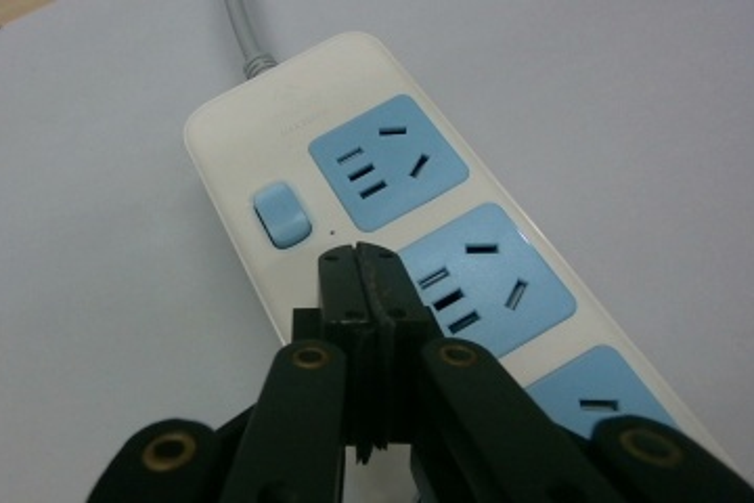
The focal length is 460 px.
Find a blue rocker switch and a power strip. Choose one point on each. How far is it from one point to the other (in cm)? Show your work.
Blue rocker switch: at (285, 225), depth ~ 12.2 cm
Power strip: at (338, 164), depth ~ 12.8 cm
Difference in the image plane ~ 2.3 cm
Depth difference = 12.8 - 12.2 = 0.6 cm
Distance = sqrt(difference in the image plane**2 + depth difference**2) = sqrt(2.3**2 + 0.6**2) = 2.4 cm
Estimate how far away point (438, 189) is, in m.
0.121
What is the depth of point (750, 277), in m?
0.132
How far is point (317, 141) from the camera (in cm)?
13.2
